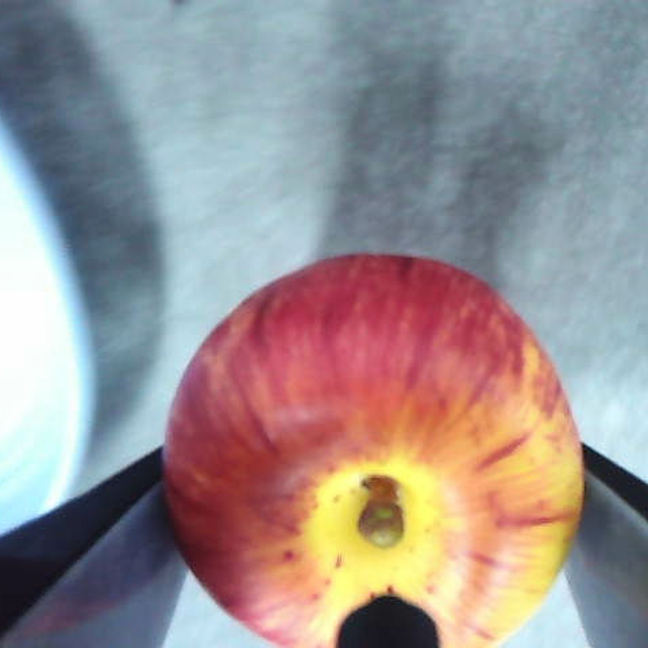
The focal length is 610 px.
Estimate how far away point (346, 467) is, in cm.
8.2
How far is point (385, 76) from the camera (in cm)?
13.3
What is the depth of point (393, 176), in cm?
14.1
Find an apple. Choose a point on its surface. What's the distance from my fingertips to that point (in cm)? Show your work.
Where the fingertips would meet: at (378, 439), depth ≈ 13.4 cm
Apple: at (375, 447), depth ≈ 8.1 cm
Ahead = object depth - fingertip depth = 8.1 - 13.4 = -5.3 cm
Right of the fingertips ≈ 0.0 cm
Down from the fingertips ≈ -0.9 cm
Distance = sqrt(ahead^2 + right^2 + down^2) = sqrt((-5.3)^2 + 0.0^2 + (-0.9)^2) = 5.4 cm
